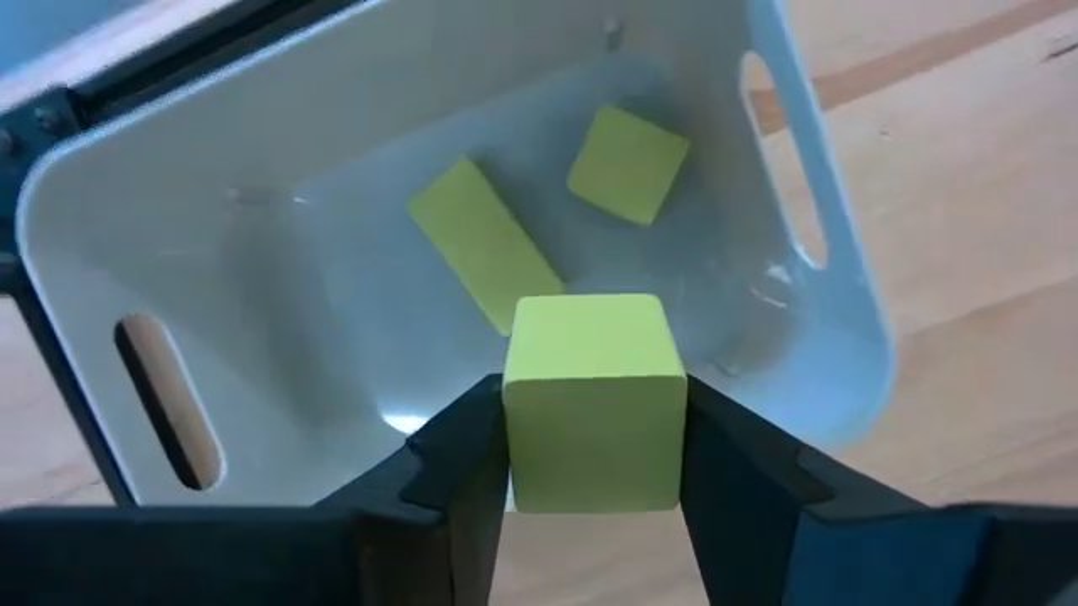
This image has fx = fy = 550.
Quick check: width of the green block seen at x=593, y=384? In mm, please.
30 mm

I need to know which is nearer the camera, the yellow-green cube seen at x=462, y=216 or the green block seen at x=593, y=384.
the green block

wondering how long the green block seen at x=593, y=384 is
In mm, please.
42 mm

